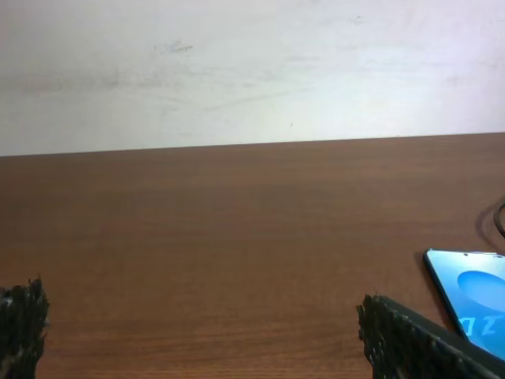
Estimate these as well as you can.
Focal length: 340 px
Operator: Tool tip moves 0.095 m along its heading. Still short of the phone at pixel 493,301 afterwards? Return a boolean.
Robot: True
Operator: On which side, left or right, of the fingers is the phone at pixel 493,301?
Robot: Right
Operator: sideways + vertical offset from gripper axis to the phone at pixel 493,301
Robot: 0.243 m to the right; 0.140 m down
